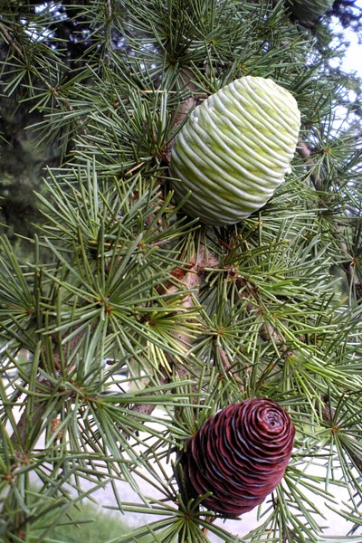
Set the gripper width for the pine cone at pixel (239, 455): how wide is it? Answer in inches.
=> It measures about 1.9in.
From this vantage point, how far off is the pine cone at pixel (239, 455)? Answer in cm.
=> About 40.1cm.
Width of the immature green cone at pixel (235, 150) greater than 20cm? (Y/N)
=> N.
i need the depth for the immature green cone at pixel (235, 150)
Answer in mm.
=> It's 478mm away.
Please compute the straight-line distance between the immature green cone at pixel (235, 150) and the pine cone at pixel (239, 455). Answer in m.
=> Around 0.182m, point to point.
